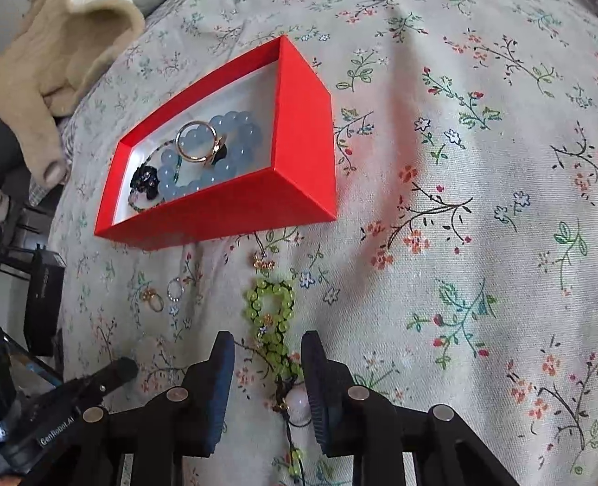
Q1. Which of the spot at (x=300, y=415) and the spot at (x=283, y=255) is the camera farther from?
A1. spot at (x=283, y=255)

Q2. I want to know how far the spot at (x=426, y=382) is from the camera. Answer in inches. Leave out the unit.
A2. 4.2

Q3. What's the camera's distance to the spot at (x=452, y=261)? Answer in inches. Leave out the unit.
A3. 4.6

